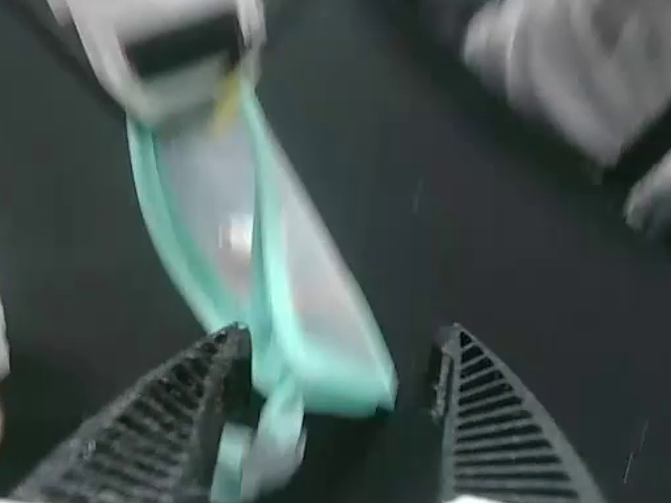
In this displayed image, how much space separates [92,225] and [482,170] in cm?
28.5

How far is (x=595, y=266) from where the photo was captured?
1.429ft

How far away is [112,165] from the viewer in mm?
372

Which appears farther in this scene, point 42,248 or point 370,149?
point 370,149

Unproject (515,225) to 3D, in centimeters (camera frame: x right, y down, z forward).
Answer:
(13.2, -1.9, 43.6)

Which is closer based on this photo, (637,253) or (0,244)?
(0,244)

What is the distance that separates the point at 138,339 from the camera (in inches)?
12.42

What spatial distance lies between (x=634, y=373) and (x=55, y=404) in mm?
347

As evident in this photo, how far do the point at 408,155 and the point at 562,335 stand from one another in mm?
168

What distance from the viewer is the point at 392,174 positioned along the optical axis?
432 mm

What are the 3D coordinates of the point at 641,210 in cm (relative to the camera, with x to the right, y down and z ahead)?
(24.6, -3.3, 48.3)

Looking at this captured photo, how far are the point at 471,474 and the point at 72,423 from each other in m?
0.250

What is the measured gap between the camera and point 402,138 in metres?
0.456

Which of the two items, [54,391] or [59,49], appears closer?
[54,391]

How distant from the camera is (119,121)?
0.393 m

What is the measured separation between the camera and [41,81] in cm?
39.4

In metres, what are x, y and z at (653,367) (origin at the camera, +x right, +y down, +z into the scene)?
(0.210, 0.077, 0.398)

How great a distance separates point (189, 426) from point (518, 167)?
424 mm

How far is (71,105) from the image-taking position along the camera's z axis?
15.31 inches

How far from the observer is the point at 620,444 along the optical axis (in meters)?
0.360

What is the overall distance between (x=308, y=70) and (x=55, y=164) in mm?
206
